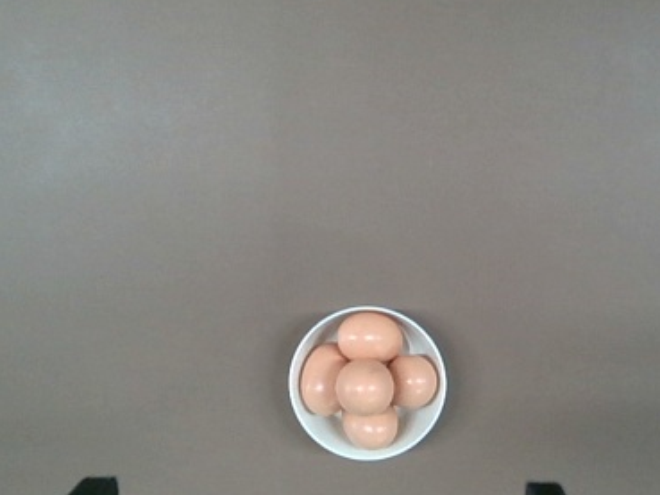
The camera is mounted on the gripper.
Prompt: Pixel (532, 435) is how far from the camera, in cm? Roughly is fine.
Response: Maybe 56 cm.

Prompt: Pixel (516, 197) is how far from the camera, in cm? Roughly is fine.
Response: Maybe 55 cm.

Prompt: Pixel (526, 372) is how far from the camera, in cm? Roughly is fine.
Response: Maybe 56 cm.

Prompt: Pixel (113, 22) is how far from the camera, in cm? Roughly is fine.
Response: Maybe 56 cm.

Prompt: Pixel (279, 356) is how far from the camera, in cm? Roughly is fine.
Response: Maybe 58 cm.

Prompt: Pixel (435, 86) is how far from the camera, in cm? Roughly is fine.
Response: Maybe 55 cm.

